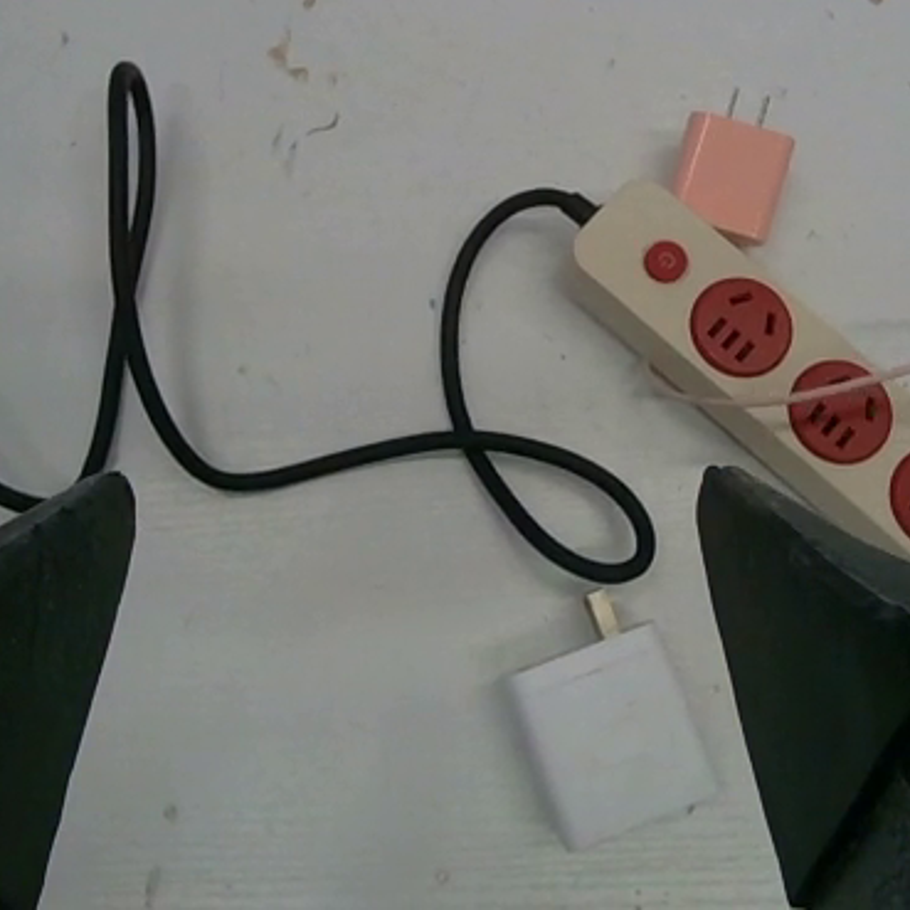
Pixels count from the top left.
If the white plug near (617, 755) were pushed sideways toward the image's middle, would it go left or right?
A. right
B. left
-> B.
If you stuck a marker halfway between the socket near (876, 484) and the white plug, which side of the marker would the white plug be on, right or left?
A. right
B. left
-> B.
Of left or right, which half of the picture lacks the socket?
A. left
B. right
-> A.
If you slide a card upward over the picture from the bottom, which of the white plug or the socket disappears later?
A. the white plug
B. the socket
-> B.
